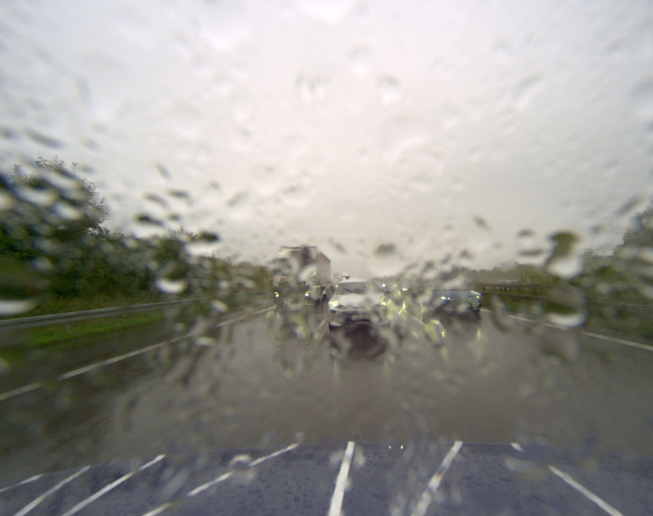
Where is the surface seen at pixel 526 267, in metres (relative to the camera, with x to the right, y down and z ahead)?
(44.32, 2.08, 66.38)

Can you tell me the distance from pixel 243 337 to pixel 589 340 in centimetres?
951

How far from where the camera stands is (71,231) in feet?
51.4

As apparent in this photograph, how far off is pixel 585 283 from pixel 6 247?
2017 centimetres

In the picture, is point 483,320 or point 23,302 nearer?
point 483,320

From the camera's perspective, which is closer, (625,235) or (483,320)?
(483,320)

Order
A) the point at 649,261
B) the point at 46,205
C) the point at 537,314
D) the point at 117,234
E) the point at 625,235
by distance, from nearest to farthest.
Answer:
1. the point at 537,314
2. the point at 46,205
3. the point at 117,234
4. the point at 649,261
5. the point at 625,235

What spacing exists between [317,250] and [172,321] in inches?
410

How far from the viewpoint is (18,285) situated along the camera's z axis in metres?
13.6

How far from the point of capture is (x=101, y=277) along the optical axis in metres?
16.7

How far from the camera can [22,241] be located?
497 inches

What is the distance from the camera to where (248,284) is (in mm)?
39686

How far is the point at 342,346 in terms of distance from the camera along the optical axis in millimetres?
7883

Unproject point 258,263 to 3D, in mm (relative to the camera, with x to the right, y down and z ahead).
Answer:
(-12023, 1281, 58679)

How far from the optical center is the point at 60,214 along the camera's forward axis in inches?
612

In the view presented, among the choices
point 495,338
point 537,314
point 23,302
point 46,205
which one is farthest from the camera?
point 46,205

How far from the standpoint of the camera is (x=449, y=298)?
41.8 ft

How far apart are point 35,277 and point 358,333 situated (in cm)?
1356

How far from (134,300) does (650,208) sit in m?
78.8

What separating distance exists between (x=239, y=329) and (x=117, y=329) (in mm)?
4659

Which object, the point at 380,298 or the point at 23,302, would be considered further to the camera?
the point at 23,302

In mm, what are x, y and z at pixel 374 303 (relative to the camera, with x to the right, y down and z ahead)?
(1501, 1404, 9429)

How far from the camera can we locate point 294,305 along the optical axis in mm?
19587
